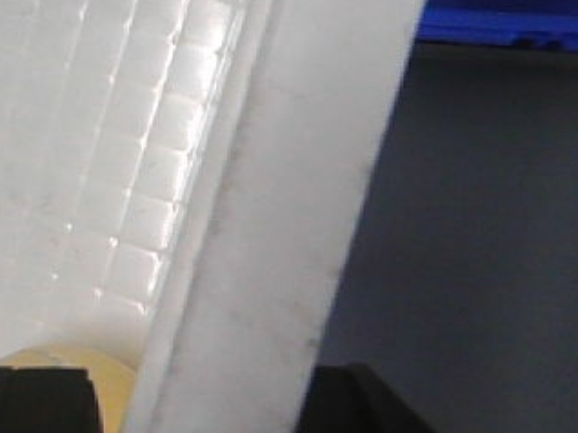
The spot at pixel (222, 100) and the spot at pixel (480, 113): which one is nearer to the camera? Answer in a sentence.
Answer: The closer one is the spot at pixel (222, 100).
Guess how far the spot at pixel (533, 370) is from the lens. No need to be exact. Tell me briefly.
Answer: 1005 millimeters or so.
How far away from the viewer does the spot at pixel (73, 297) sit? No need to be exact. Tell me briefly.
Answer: Estimated at 324 millimeters.
